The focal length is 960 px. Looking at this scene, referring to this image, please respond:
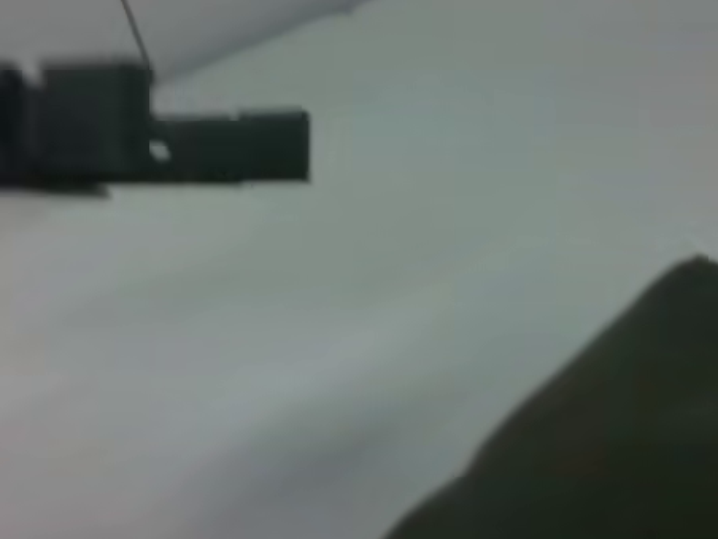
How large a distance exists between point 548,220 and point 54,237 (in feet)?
0.968

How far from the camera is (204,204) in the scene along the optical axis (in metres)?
0.558

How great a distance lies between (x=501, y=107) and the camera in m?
0.565

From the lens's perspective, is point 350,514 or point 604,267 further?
point 604,267

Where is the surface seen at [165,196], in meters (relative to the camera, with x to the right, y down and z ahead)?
(-0.117, -0.044, 0.582)

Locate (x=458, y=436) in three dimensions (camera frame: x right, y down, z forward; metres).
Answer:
(0.035, 0.059, 0.344)

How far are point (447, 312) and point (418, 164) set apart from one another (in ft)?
0.476

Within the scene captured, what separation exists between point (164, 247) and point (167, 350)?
100 mm

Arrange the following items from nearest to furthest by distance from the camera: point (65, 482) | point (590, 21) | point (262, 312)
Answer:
point (65, 482) < point (262, 312) < point (590, 21)

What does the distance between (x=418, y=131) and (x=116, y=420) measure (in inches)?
10.06

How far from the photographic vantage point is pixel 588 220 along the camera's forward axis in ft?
1.444

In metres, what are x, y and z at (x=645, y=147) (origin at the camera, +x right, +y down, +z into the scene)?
(0.144, -0.061, 0.483)

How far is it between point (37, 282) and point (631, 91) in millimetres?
345

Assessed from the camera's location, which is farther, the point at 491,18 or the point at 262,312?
the point at 491,18

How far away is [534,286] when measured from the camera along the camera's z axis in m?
0.407

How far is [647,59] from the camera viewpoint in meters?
0.569

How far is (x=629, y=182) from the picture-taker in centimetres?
45.8

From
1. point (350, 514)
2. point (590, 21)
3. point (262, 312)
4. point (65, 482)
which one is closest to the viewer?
point (350, 514)

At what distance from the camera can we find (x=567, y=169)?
0.484 meters

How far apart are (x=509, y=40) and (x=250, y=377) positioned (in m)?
0.348

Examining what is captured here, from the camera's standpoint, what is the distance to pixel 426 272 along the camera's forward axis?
0.438m

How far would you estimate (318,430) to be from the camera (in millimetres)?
366

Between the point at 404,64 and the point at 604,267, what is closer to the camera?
the point at 604,267
